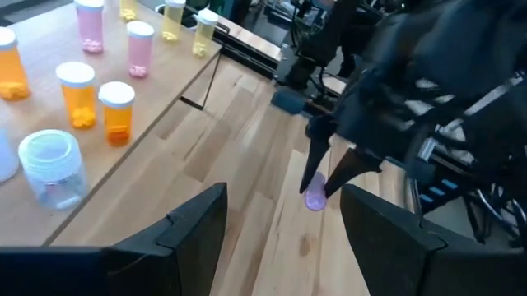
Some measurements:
Quick one: lateral offset from the jaws to the pink bottle seen at 140,29? Roughly is fine.
Left 148 mm.

Quick one: lateral offset from the jaws to the white cap seen at 116,91? Roughly is fine.
Left 137 mm.

Quick one: lateral offset from the jaws to the small orange white-capped medicine bottle seen at 13,78? Roughly is fine.
Left 238 mm.

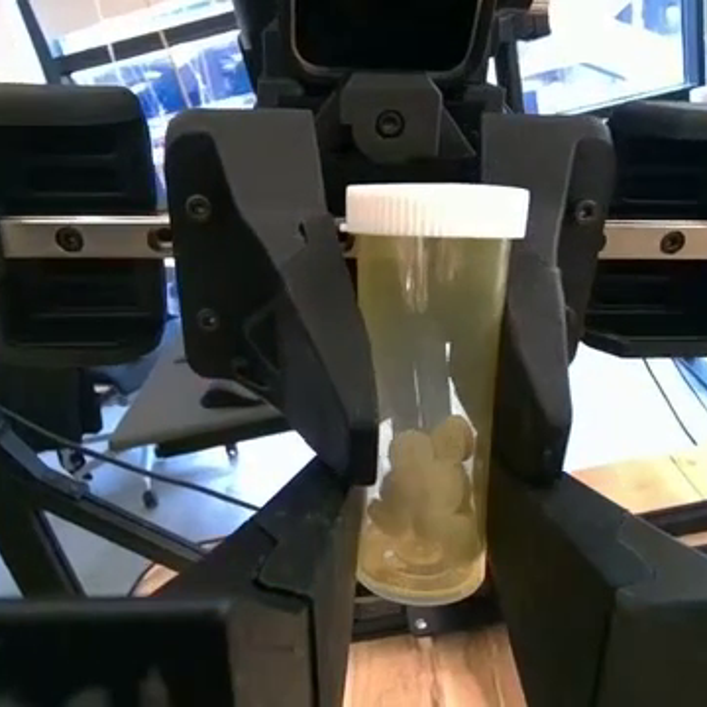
Quick one: lateral offset from the jaws to the white cap seen at 393,209? Roughly is fine.
Left 6 mm.

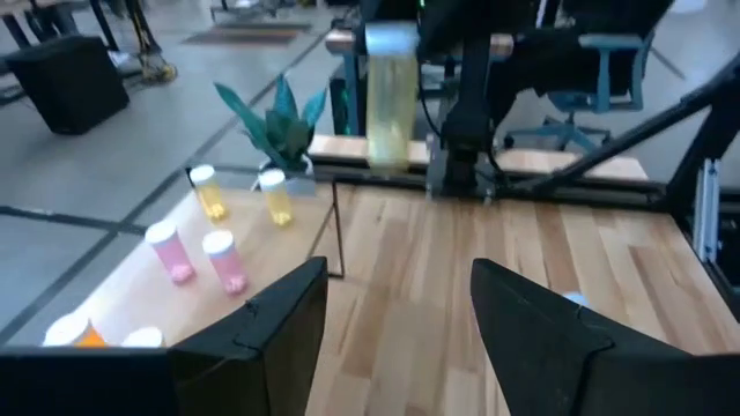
Quick one: lateral offset from the jaws to the yellow bottle seen at 204,172? Roughly is fine.
Left 203 mm.

